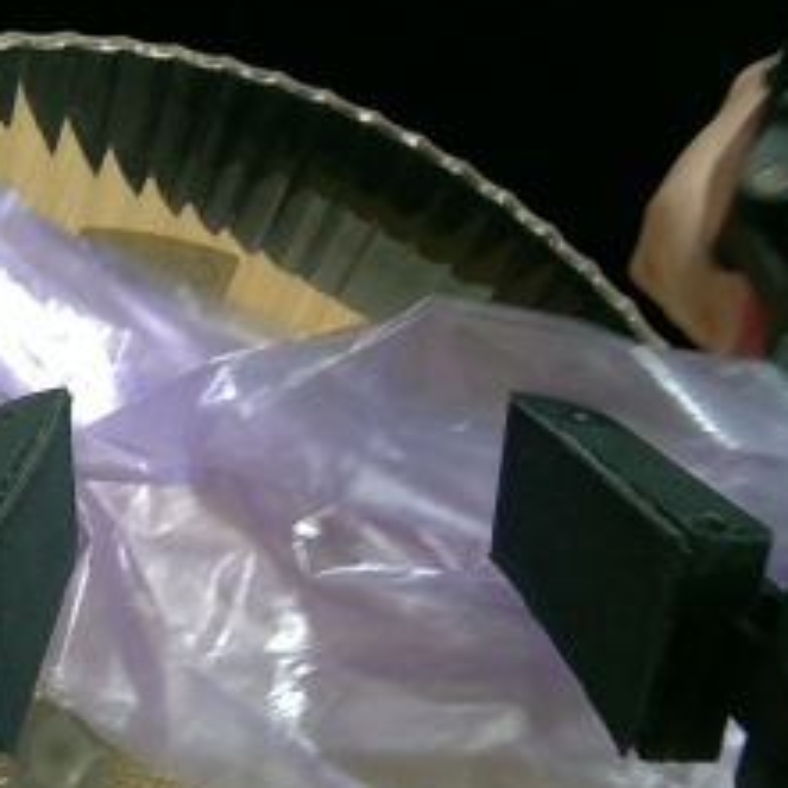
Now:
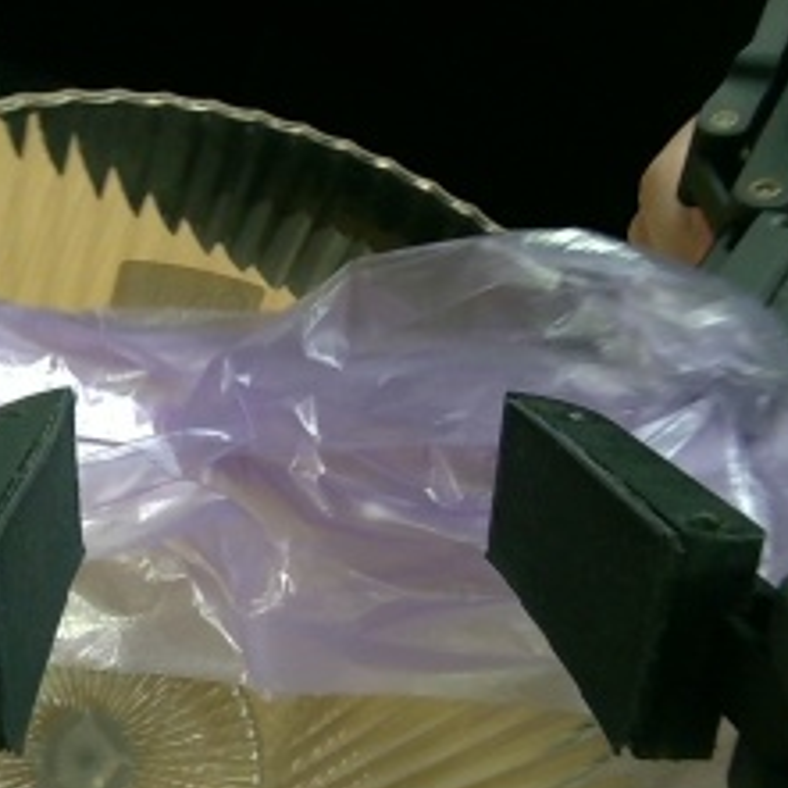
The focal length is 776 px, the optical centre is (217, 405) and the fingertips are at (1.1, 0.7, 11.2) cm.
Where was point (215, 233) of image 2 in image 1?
[184, 195]
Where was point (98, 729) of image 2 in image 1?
[72, 722]
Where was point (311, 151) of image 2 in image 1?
[287, 104]
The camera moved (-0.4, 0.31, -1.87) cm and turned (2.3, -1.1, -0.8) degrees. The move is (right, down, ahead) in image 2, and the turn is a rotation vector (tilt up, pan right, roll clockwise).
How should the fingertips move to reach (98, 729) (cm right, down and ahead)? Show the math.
In image 1: (72, 722)
Lens distortion: small
Without the rotation = (72, 722) rotated by (-2.3, 1.1, 0.8) degrees = (80, 756)
Shift in y = 756 - 729 = 27 px
Pixels from centre = 756 - 405 = 351 px
Depth = (focal length * move down - pixels from centre * move ahead) / shift = (776 * 0.31 - 351 * (-1.87)) / 27 = (240.56 - (-656.37)) / 27 = 896.93 / 27 = 33.2 cm
Right of the camera = (x - centre x) * depth / focal length = (98 - 217) * 33.2 / 776 = -5.1 cm
Down from the camera = (y - centre y) * depth / focal length = (729 - 405) * 33.2 / 776 = 13.9 cm
From the fingertips = (right, down, depth) - fingertips = (-5.1, 13.9, 33.2) - (1.1, 0.7, 11.2) = (-6.2, 13.2, 22.0) cm
Would closing now pinch that exact spot? no
